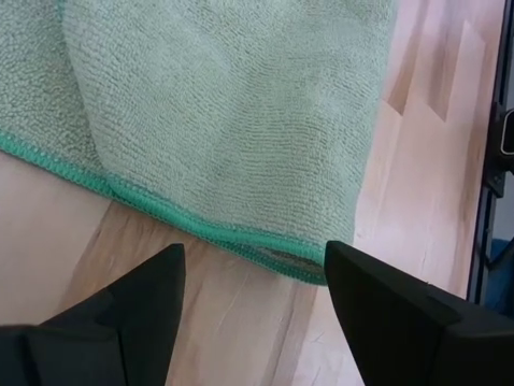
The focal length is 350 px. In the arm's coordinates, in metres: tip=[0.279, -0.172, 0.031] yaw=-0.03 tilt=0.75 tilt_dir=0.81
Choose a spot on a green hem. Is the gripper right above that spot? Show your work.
Green hem: at (231, 237)
Where the gripper would land: (197, 258)
Offset right in the image ≈ 0.006 m
Offset up in the image ≈ 0.007 m
Image right, in the arm's axes = (cos(yaw), sin(yaw)) = (cos(-0.03), sin(-0.03)) = (1.000, -0.030)
Image up, in the arm's axes = (-sin(yaw), cos(yaw)) = (0.030, 1.000)
Move = offset right × image right + offset up × image up = 0.006 × (1.000, -0.030) + 0.007 × (0.030, 1.000) = (0.006, 0.007) m
Goal = tip + move = (0.279, -0.172) + (0.006, 0.007) = (0.285, -0.165) m
Distance to move = √(0.006² + 0.007²) = 0.009 m
Lined up (within 0.02 m)? 0.009 < 0.02, so yes
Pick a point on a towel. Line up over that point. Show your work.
Towel: at (193, 103)
Where the gripper would land: (197, 258)
Offset right in the image ≈ -0.008 m
Offset up in the image ≈ 0.061 m
Image right, in the arm's axes = (cos(yaw), sin(yaw)) = (cos(-0.03), sin(-0.03)) = (1.000, -0.030)
Image up, in the arm's axes = (-sin(yaw), cos(yaw)) = (0.030, 1.000)
Move = offset right × image right + offset up × image up = -0.008 × (1.000, -0.030) + 0.061 × (0.030, 1.000) = (-0.006, 0.061) m
Goal = tip + move = (0.279, -0.172) + (-0.006, 0.061) = (0.273, -0.111) m
Distance to move = √((-0.006)² + 0.061²) = 0.061 m
Lined up before the move (within 0.02 m)? 0.061 ≥ 0.02, so no
